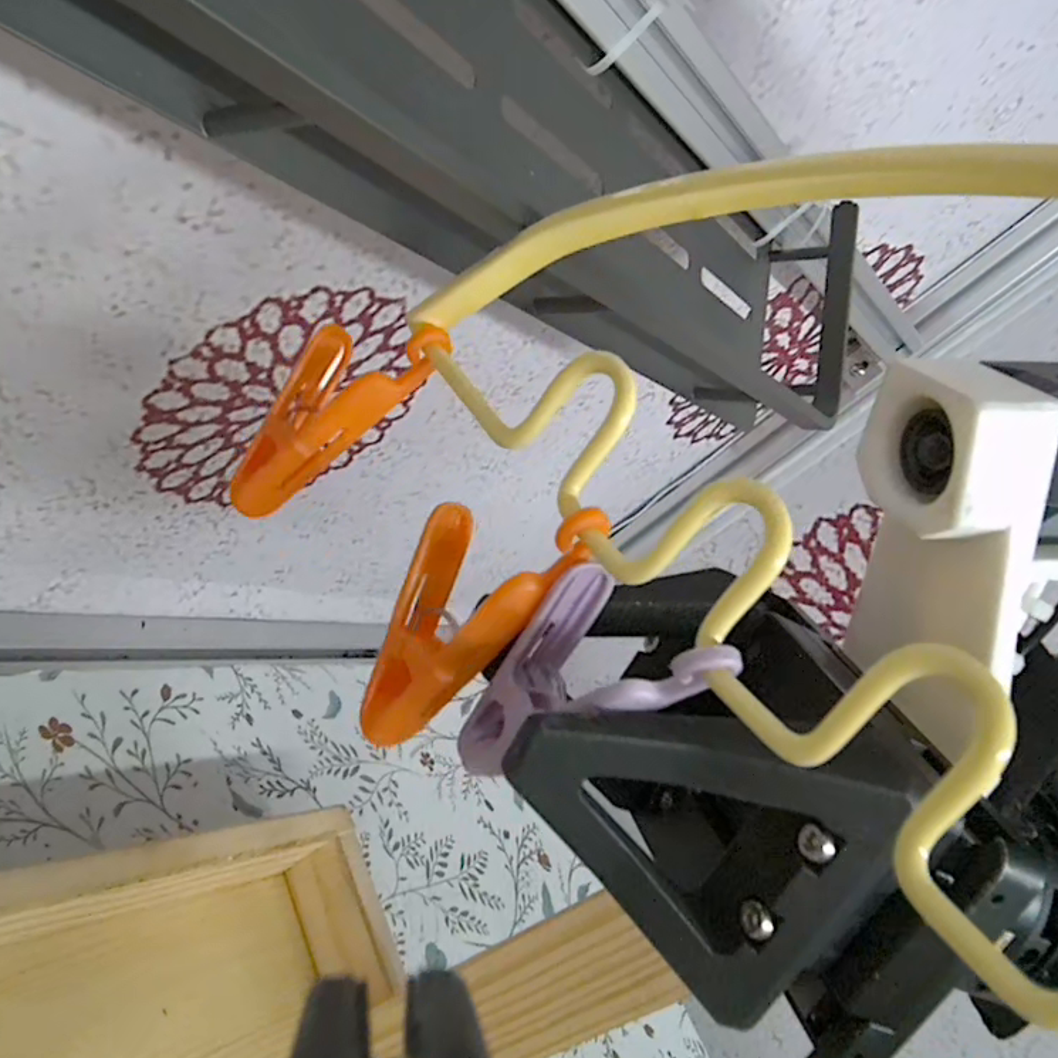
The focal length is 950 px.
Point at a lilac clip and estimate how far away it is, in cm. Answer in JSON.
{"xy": [527, 686], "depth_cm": 19.1}
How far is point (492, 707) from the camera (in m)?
0.196
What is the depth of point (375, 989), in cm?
48.3
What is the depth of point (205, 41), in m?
0.170
